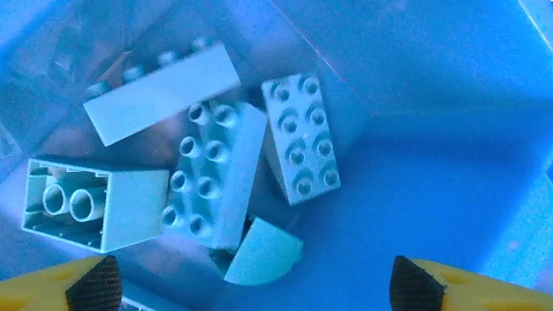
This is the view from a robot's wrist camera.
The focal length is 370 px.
Turning the picture 90 degrees clockwise into portrait, which half would hold the bin at 419,16, the top or bottom?
[A] bottom [B] top
-> A
If the camera pans right, will the bin at 419,16 drift toward the middle of the frame?
[A] no [B] yes
-> B
